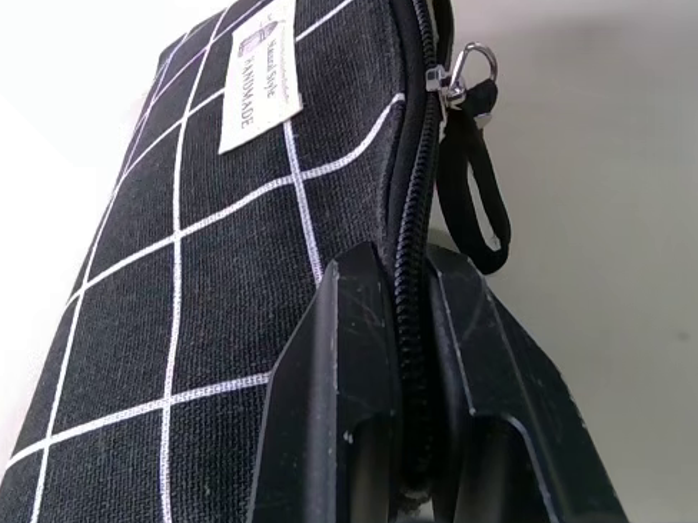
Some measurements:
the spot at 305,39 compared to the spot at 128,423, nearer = The spot at 128,423
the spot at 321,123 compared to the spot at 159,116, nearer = The spot at 321,123
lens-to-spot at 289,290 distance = 10.5 cm
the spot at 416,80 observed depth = 10.5 cm
